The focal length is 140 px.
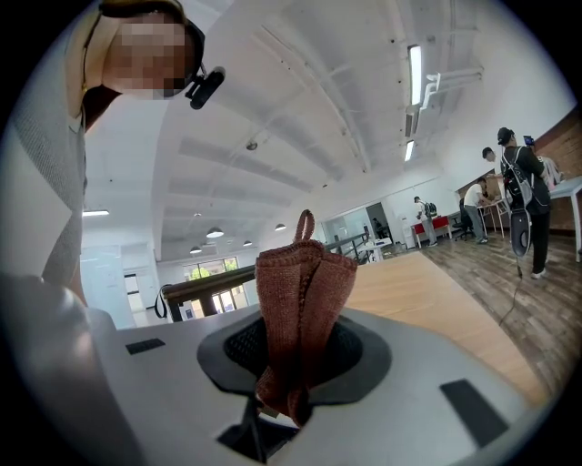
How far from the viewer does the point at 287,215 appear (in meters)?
7.894

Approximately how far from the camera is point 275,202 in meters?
6.755

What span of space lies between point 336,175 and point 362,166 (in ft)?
3.760

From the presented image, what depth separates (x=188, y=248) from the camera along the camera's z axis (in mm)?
6914

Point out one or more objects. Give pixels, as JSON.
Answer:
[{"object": "cloth", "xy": [299, 309]}]

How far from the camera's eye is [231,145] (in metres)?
2.811

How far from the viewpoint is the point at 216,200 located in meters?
4.853

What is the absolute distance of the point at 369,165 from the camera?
490.5 centimetres

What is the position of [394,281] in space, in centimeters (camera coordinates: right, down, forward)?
(55.7, 25.8, 65.3)

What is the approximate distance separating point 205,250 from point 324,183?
7763mm

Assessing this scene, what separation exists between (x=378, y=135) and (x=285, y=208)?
18.868ft

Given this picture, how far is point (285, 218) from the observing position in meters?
8.000

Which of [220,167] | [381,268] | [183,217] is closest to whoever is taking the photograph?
[381,268]

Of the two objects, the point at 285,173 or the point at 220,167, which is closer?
the point at 220,167

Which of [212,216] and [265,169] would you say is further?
[212,216]

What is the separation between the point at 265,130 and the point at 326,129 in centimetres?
151.1

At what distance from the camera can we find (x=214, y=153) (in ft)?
9.386

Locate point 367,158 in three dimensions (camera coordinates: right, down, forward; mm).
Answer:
(2754, -2901, 4446)
